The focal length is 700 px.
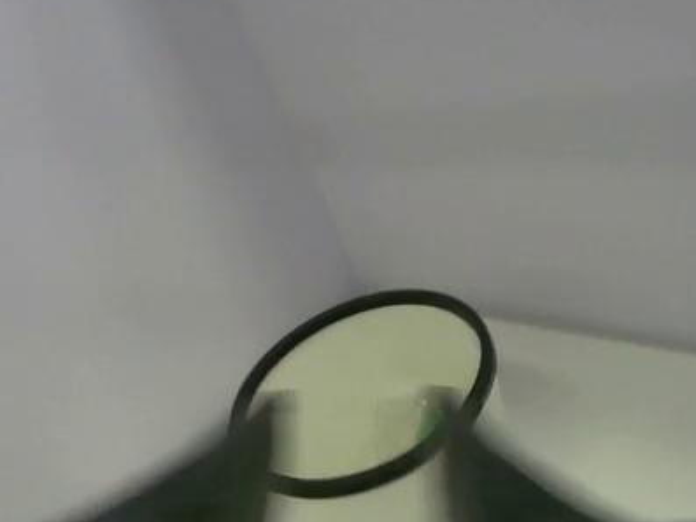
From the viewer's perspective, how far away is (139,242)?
2.626ft

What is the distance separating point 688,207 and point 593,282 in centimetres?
15.1

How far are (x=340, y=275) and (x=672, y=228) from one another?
0.50 m

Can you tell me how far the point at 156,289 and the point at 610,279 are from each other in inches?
20.11

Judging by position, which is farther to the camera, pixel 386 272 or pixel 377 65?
pixel 386 272

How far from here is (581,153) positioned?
65.7cm

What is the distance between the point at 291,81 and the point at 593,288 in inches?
17.16

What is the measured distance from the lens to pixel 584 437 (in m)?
0.66

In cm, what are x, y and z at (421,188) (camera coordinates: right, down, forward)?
(8.8, -8.5, 82.9)

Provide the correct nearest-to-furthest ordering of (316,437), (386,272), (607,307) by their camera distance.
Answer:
(316,437) < (607,307) < (386,272)

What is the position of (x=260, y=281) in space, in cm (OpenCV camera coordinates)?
(-11.5, 2.8, 92.6)

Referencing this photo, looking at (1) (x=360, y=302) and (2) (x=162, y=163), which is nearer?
(1) (x=360, y=302)

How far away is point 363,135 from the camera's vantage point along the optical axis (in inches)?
33.18

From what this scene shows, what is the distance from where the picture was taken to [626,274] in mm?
700

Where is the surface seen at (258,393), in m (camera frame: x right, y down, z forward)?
(-0.068, 0.101, 0.526)

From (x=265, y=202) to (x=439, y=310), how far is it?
455mm

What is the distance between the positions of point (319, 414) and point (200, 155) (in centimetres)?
41.2

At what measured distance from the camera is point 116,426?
0.80m

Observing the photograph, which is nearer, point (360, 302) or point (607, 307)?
point (360, 302)

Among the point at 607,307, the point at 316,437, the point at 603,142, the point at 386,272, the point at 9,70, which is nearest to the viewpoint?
the point at 316,437

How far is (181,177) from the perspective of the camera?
83.1 cm

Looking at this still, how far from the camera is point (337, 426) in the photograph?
1.838ft

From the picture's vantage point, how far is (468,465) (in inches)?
5.08
